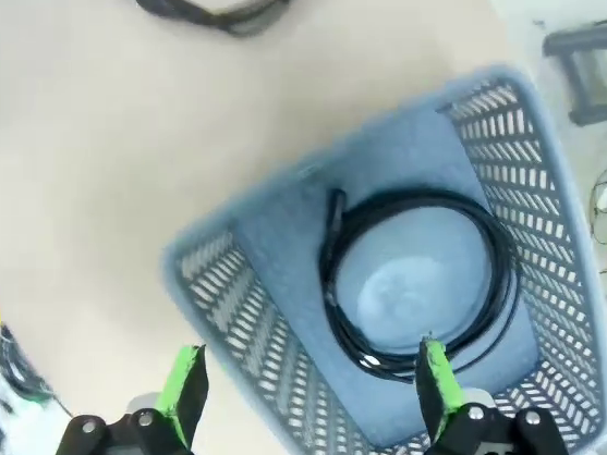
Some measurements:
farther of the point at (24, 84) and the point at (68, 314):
The point at (68, 314)
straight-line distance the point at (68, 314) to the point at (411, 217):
345 millimeters
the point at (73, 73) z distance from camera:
293 millimeters
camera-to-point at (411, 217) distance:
310 millimeters
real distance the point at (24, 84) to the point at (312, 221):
309 millimeters
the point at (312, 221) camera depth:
314 millimeters
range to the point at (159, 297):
339 millimeters
